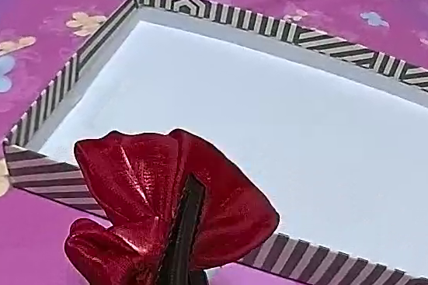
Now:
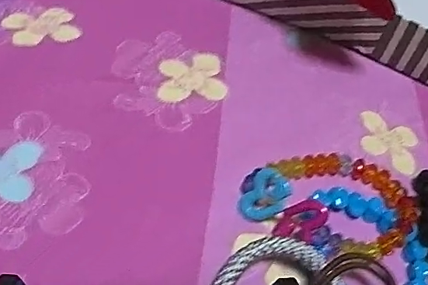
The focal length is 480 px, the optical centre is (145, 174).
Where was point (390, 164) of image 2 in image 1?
out of view
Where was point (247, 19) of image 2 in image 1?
hidden
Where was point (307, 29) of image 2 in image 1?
hidden
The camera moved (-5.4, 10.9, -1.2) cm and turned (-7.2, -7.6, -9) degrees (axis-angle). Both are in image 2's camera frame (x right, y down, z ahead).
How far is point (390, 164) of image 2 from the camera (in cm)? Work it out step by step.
Same point in image 1: out of view, so can't triangulate
Depth: about 21.6 cm
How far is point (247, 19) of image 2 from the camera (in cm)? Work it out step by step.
Same point in image 1: hidden, so can't triangulate
Depth: about 27.3 cm
